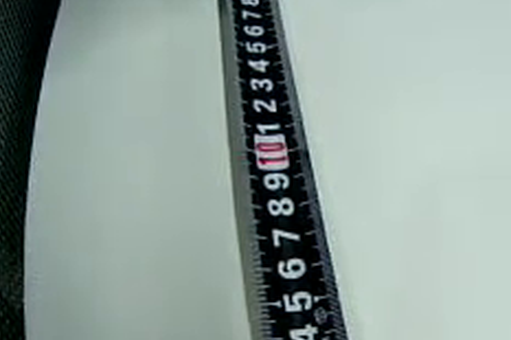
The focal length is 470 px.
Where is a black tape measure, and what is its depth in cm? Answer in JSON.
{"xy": [299, 327], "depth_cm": 13.1}
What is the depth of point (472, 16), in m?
0.184
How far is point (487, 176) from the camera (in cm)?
15.6
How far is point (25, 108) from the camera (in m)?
0.197
